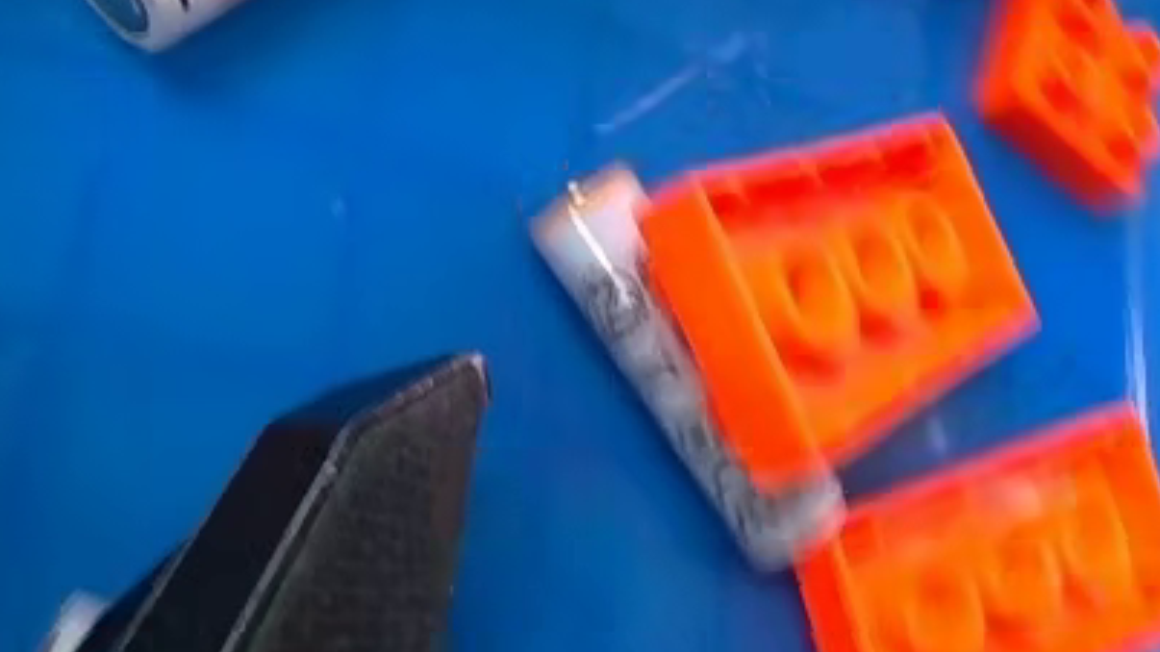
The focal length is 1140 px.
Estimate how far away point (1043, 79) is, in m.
0.179
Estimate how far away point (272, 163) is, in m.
0.126
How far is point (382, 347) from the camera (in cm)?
12.6
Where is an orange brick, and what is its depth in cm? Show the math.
Pixel: (844, 281)
Edges: (773, 153), (905, 417)
Apparent size = √((905 - 773)² + (417 - 153)²) = 295 px
Real size ≈ 3.4 cm
Distance = focal length · real size / apparent size = 1140 · 3.4 / 295 = 13.1 cm
